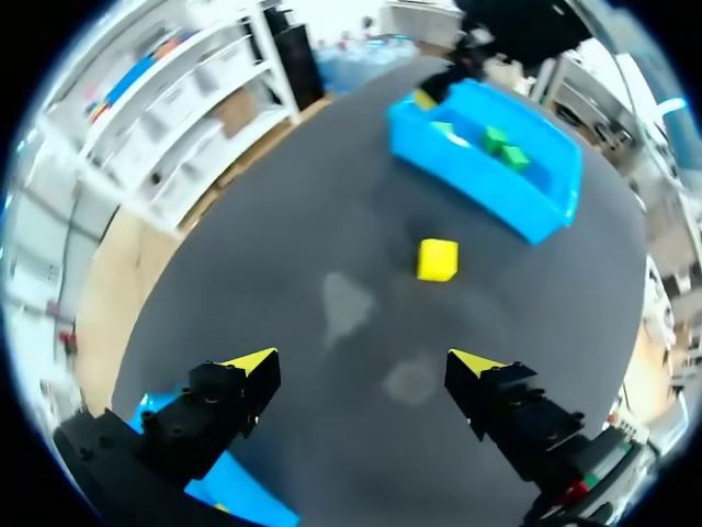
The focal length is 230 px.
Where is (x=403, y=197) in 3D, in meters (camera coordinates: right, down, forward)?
(0.048, -0.084, 0.259)

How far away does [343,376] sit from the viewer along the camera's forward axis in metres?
0.21

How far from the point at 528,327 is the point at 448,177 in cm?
19.6

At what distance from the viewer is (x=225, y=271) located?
0.833 feet

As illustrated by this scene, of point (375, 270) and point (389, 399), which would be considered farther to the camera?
point (375, 270)

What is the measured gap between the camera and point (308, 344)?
0.22 m

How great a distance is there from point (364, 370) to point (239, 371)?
0.15 meters

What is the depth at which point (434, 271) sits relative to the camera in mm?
202

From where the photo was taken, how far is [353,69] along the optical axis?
1.13m

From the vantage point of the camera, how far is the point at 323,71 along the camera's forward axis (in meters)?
1.22

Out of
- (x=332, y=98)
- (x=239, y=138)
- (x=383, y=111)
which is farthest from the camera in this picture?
(x=332, y=98)

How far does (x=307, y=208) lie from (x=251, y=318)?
0.14 meters

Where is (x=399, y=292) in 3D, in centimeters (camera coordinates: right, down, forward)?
(3.8, 2.4, 22.6)

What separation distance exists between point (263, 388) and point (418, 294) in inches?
6.78

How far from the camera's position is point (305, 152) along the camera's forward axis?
29.9 centimetres

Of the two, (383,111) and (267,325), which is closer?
(267,325)

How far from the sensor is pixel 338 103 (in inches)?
13.13

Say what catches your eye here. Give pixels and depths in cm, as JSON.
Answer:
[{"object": "yellow cube", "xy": [437, 259], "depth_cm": 20.1}]
